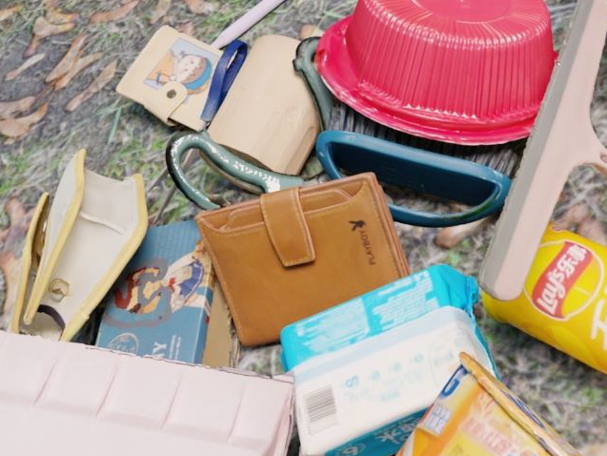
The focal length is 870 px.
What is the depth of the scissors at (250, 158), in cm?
64.6
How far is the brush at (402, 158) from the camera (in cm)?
61.2
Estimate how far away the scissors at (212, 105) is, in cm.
70.2
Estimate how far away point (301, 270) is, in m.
0.575
